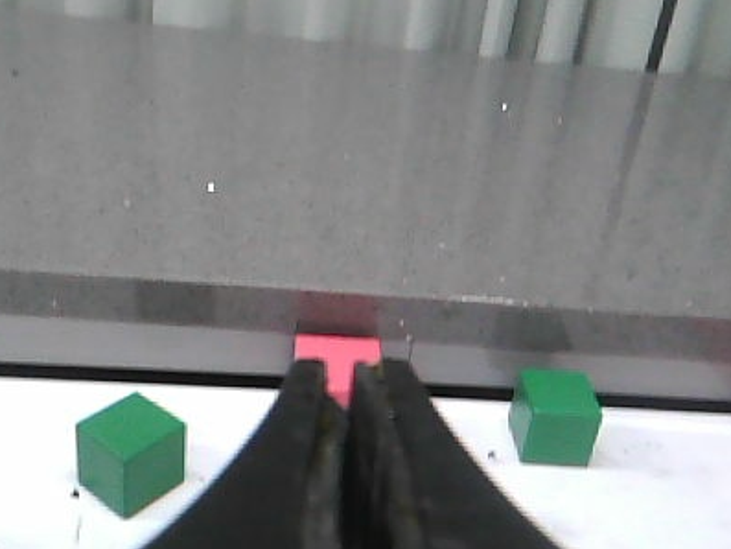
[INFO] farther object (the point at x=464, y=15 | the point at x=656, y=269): point at x=464, y=15
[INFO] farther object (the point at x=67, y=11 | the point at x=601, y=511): point at x=67, y=11
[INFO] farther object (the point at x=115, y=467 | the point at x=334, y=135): point at x=334, y=135
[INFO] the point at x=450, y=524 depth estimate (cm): 8.1
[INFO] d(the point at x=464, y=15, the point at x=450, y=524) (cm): 119.6
